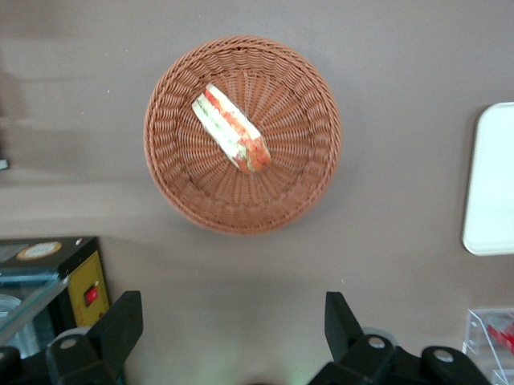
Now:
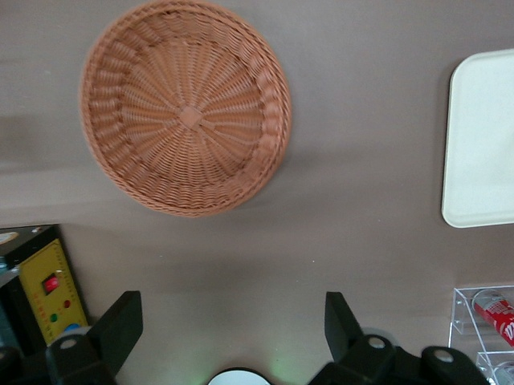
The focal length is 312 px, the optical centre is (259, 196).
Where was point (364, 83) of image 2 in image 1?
[402, 121]
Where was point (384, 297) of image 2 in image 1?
[405, 317]
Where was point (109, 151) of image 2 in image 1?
[165, 168]
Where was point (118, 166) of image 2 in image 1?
[171, 183]
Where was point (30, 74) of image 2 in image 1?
[91, 92]
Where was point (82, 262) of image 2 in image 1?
[116, 275]
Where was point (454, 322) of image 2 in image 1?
[469, 342]
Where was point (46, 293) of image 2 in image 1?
[86, 304]
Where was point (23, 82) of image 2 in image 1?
[83, 99]
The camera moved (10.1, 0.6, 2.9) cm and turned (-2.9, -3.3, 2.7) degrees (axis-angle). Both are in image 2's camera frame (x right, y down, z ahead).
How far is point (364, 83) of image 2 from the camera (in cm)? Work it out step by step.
In image 1: (402, 121)
Lens distortion: small
With the camera's turn undone = (402, 121) rotated by (2.9, 3.3, -2.7) degrees = (422, 94)
Parallax in x = 422 - 364 = 58 px
Pixels from centre = 422 - 259 = 163 px
Depth = (focal length * move right - pixels from centre * move ahead) / parallax = (312 * 10.1 - 163 * 2.9) / 58 = (3151.2 - 472.7) / 58 = 2678.5 / 58 = 46.2 cm
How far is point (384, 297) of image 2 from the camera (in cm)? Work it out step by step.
In image 1: (405, 317)
Lens distortion: small
With the camera's turn undone = (405, 317) rotated by (2.9, 3.3, -2.7) degrees = (430, 295)
Parallax in x = 430 - 384 = 46 px
Pixels from centre = 430 - 259 = 171 px
Depth = (focal length * move right - pixels from centre * move ahead) / parallax = (312 * 10.1 - 171 * 2.9) / 46 = (3151.2 - 495.9) / 46 = 2655.3 / 46 = 57.7 cm
